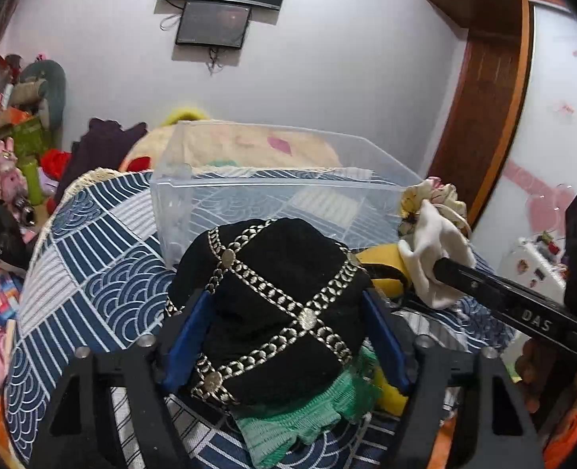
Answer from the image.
Operator: What's the distance from my viewpoint to point (216, 56), in centimeters? Answer in a sentence.
Robot: The distance from the camera to point (216, 56) comes out to 111.2 cm.
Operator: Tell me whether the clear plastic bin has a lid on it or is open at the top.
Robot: The clear plastic bin is open at the top.
Operator: Who is nearer to the camera, point (354, 205) or point (205, 149)? Answer in a sentence.
Robot: Of point (354, 205) and point (205, 149), the camera is closer to point (354, 205).
Operator: Say which is more distant from the camera: the green cloth near (306, 418) or point (404, 202). Answer in a sentence.
Robot: For the green cloth near (306, 418) versus point (404, 202), the deeper object is point (404, 202).
Operator: Point (339, 89) or point (327, 421), farther from camera? Answer in a sentence.
Robot: From the camera's viewpoint, the farther of point (339, 89) and point (327, 421) is point (339, 89).
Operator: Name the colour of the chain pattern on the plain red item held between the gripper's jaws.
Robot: The item is black, with a gold-toned chain pattern.
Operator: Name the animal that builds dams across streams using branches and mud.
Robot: The beaver
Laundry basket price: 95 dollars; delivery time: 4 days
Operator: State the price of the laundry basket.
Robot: 95 dollars
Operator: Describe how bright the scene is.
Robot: The room is well lit, with a brightly visible table and wall.
